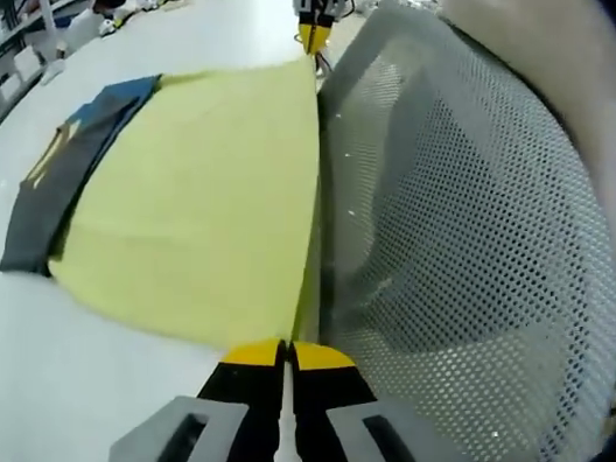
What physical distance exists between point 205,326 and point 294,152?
17.6cm

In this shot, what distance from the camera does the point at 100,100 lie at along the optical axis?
0.874ft

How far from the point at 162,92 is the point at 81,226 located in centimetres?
23.4

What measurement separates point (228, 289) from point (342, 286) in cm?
8.5

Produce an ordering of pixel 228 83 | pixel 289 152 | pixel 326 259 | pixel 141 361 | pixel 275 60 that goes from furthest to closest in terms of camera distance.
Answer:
pixel 275 60
pixel 228 83
pixel 289 152
pixel 326 259
pixel 141 361

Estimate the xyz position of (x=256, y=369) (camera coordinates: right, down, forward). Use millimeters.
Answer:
(-18, 51, 79)

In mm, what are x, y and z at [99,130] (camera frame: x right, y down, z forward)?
(-285, -142, 230)

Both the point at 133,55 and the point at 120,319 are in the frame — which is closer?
the point at 120,319

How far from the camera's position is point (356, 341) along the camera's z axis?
0.16 metres

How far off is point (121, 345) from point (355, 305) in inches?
7.08

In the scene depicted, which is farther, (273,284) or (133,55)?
(133,55)

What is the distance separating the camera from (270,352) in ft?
0.30

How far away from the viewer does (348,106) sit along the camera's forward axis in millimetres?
263

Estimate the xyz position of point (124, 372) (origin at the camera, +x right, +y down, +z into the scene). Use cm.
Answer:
(-13.3, 10.6, 12.2)

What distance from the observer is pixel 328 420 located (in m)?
0.05

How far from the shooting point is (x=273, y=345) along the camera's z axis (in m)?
0.10

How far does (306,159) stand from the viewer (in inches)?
9.18

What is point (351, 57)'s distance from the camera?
256 millimetres

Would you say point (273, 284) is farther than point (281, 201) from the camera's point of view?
No

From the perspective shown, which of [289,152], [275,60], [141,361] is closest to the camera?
[141,361]

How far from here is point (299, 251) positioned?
0.610 ft

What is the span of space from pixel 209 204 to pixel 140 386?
15.9cm

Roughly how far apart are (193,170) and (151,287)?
0.379 ft
